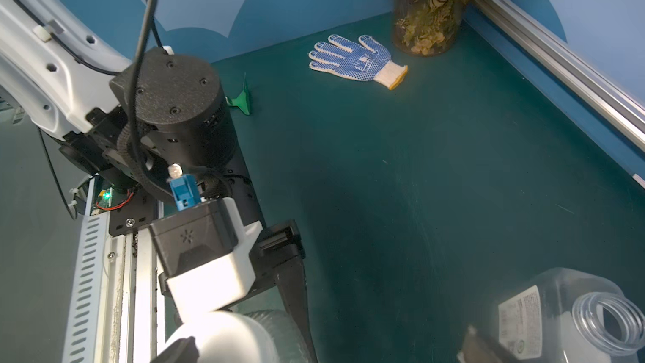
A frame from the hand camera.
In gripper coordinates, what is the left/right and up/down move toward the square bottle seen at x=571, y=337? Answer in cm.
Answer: Right 18.2 centimeters / down 10.4 centimeters.
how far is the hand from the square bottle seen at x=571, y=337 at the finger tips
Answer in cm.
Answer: 22.8 centimeters.
